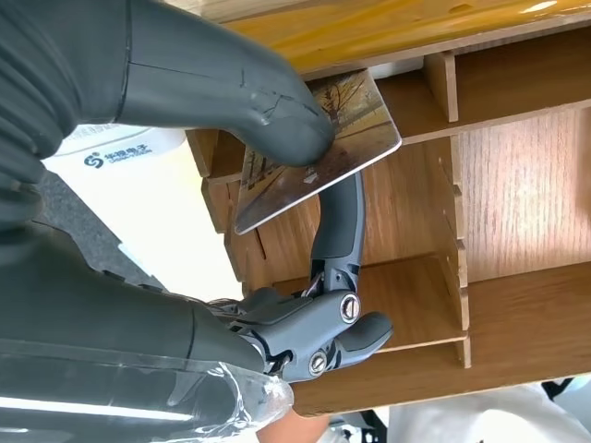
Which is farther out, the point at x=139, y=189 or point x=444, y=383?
point at x=139, y=189
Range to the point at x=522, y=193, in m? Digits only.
0.208
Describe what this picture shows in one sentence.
A dark grey robotic hand pinches a card with a picture on it above a brown wooden organizer with compartments, next to a white object with blue lettering.
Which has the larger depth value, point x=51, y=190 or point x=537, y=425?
point x=51, y=190
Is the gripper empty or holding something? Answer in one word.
Holding
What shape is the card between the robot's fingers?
Rectangular with rounded corners
